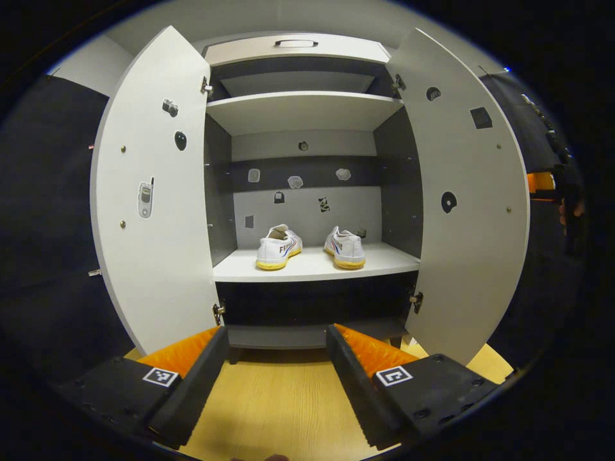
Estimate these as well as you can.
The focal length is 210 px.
Input: For this photo, is the shoe cabinet at (x=310, y=102) or the spot at (x=368, y=289) closer to the camera?
Output: the shoe cabinet at (x=310, y=102)
Input: For this image, determine the depth of the shelf at (x=316, y=265). Report lengths in millimetres.
Output: 459 millimeters
Input: The spot at (x=337, y=268) vs the spot at (x=352, y=168): is the first one nearer the camera?
Output: yes
Input: Let me know the depth of the spot at (x=363, y=286). Report lengths in millimetres.
Output: 660 millimeters
